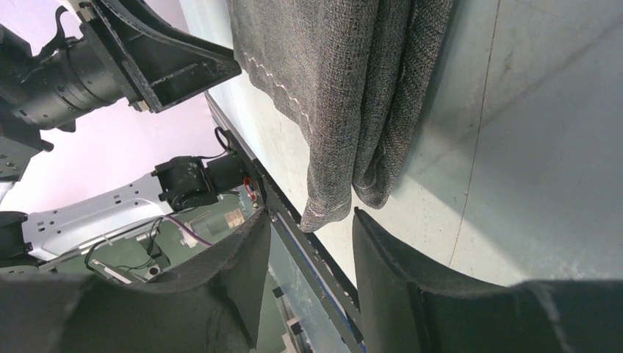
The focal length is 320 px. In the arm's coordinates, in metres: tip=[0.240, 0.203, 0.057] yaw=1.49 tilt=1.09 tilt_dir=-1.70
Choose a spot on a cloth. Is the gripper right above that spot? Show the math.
Cloth: pixel (338, 55)
Where the gripper would land: (324, 206)
Error right in the picture ≈ -0.009 m, after correcting for the viewing angle (in raw pixels, the point is right of the landing spot)
Error up in the picture ≈ 0.070 m
Picture right, in the arm's axes = (cos(yaw), sin(yaw)) = (cos(1.49), sin(1.49)) = (0.081, 0.997)
Picture up, in the arm's axes = (-sin(yaw), cos(yaw)) = (-0.997, 0.081)
Move = error right × picture right + error up × picture up = -0.009 × (0.081, 0.997) + 0.070 × (-0.997, 0.081) = (-0.071, -0.003) m
Target = tip + move = (0.240, 0.203) + (-0.071, -0.003) = (0.169, 0.200) m
Length of the move = √((-0.071)² + (-0.003)²) = 0.071 m
Lined up (within 0.02 m)? 0.071 ≥ 0.02, so no
